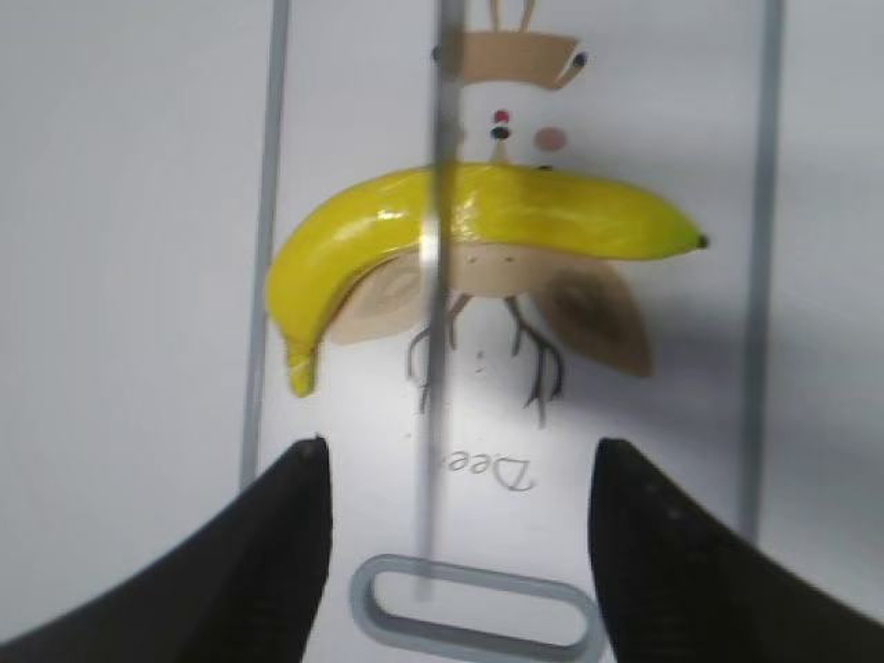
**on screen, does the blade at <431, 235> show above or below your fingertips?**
Above

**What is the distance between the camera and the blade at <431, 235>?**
Approximately 26.9 cm

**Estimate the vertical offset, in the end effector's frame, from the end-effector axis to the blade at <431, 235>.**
Up by 0.7 cm

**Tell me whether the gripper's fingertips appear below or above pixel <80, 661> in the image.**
Above

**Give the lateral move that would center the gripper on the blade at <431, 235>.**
Left by 0.9 cm

